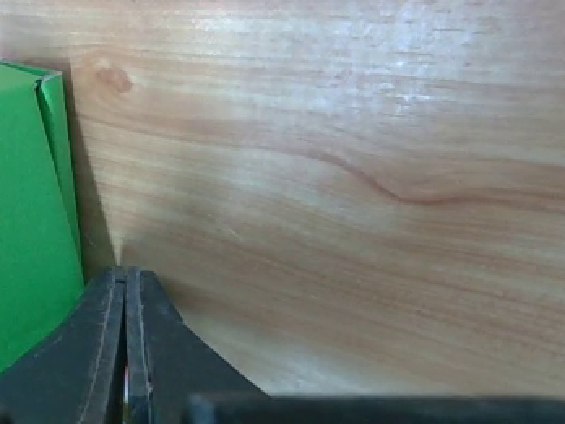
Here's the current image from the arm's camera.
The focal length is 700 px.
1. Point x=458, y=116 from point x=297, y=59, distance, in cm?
roughly 2.5 cm
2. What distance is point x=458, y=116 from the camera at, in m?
It's 0.102 m away.
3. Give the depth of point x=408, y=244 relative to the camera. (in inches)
4.5 in.
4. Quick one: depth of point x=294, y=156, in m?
Roughly 0.118 m from the viewpoint.
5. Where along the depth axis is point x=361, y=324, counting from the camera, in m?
Maybe 0.123 m.
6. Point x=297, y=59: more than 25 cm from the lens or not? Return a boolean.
false
